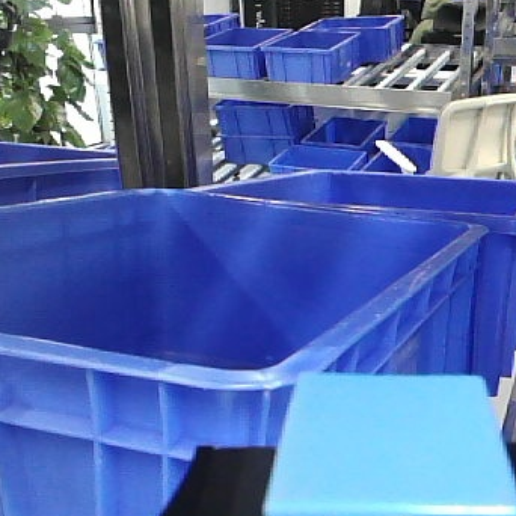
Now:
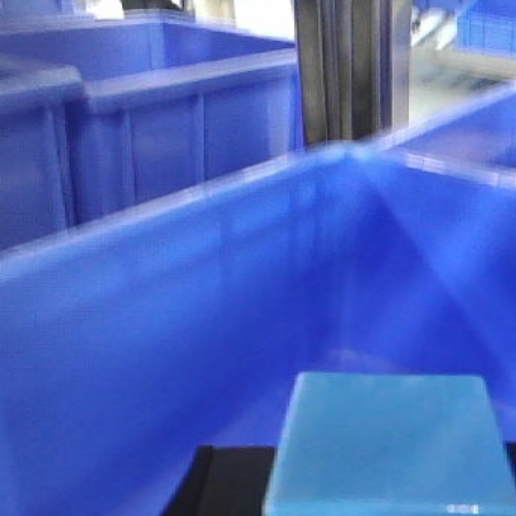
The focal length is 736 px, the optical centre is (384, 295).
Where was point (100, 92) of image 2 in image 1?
out of view
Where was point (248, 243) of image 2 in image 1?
[82, 243]
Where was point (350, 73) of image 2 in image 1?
[163, 164]
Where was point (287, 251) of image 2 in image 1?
[113, 256]
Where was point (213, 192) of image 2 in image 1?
[54, 201]
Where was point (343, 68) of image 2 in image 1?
[157, 158]
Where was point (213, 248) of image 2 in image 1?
[55, 240]
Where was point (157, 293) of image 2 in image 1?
[13, 264]
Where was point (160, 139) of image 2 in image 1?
out of view
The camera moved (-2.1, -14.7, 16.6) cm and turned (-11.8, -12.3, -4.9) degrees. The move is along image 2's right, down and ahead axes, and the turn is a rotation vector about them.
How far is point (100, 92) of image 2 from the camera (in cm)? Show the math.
Same point in image 1: out of view, so can't triangulate
Estimated depth ≈ 60.4 cm
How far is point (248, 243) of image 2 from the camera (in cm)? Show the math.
Same point in image 1: (82, 243)
Lens distortion: small
Corrected for the turn = (82, 243) rotated by (11.8, 12.3, 4.9) degrees = (258, 75)
Parallax in y = 75 - 243 = -168 px
Pixels from centre = 75 - 295 = -220 px
Depth = (focal length · move down - pixels from centre · move ahead) / parallax = (736 · (-14.7) - (-220) · 16.6) / (-168) = (-10819.2 - (-3652)) / (-168) = -7167.2 / (-168) = 42.7 cm
